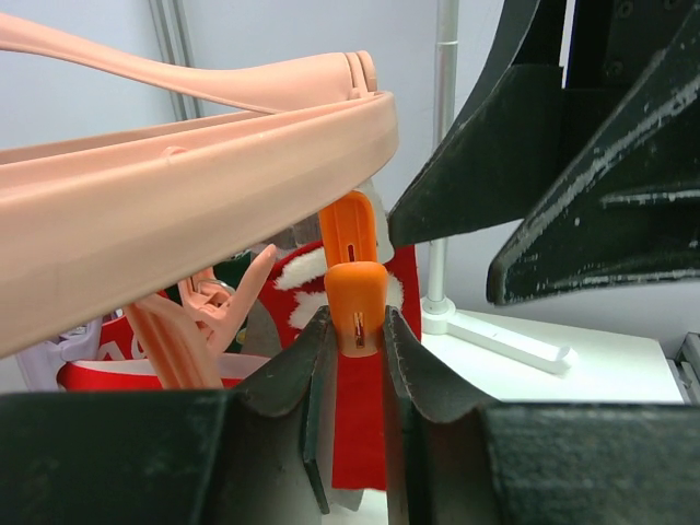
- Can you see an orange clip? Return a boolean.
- true
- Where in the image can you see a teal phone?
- This photo doesn't show any teal phone.
